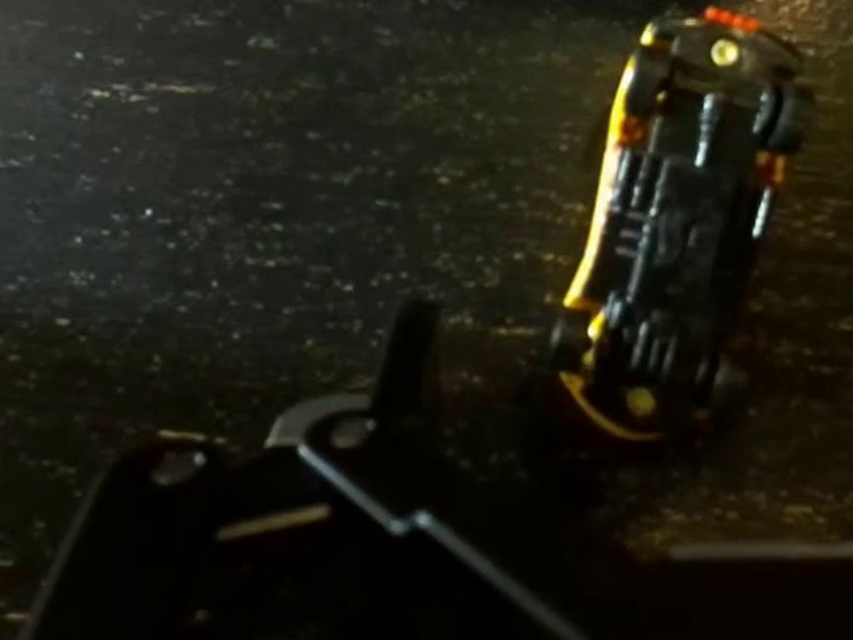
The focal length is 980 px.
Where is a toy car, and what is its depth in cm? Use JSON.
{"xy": [681, 224], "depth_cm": 16.1}
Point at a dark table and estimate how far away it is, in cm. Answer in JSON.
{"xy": [130, 130], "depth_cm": 17.7}
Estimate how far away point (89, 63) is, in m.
0.178
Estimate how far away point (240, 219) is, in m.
0.176
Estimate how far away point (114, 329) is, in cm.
17.3
